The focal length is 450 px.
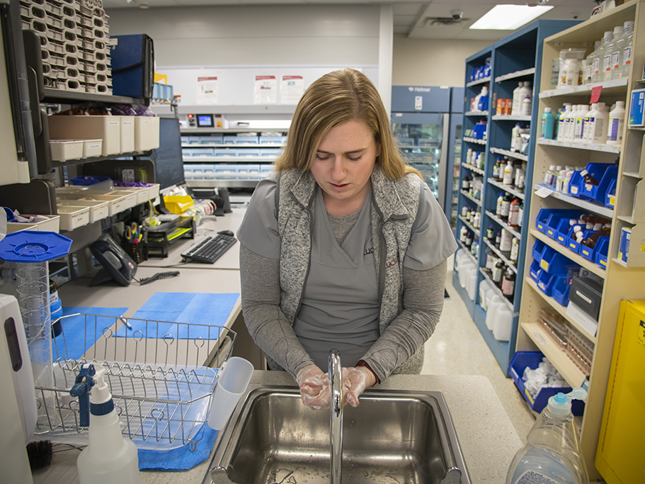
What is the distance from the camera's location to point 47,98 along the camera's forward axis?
2.02 metres

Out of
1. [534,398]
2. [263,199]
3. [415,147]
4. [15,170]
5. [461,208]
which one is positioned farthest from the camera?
[415,147]

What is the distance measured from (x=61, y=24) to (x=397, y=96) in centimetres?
491

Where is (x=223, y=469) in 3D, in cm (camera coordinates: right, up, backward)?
(-20, -46, -92)

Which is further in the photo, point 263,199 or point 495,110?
point 495,110

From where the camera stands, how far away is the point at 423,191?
4.43 ft

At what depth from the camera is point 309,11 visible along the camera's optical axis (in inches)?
215

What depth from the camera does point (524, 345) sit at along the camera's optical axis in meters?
3.13

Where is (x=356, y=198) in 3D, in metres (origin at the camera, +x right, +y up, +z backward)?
(0.10, 0.13, -1.37)

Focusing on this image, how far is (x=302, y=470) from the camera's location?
3.63ft

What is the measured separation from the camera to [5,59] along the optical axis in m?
0.93

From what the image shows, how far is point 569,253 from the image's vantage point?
2.38 metres

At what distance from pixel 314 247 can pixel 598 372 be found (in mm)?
1637

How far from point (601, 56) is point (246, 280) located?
79.5 inches

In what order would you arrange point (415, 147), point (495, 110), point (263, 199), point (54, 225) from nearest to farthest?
point (263, 199)
point (54, 225)
point (495, 110)
point (415, 147)

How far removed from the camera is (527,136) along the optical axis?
117 inches

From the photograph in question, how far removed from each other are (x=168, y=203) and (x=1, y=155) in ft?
7.59

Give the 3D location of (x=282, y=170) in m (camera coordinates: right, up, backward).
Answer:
(-0.12, 0.22, -1.37)

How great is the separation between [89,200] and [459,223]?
402cm

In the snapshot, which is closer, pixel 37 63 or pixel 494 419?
pixel 494 419

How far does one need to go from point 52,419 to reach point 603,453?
2.34m

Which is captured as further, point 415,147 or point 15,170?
point 415,147

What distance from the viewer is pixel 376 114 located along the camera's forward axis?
124 centimetres
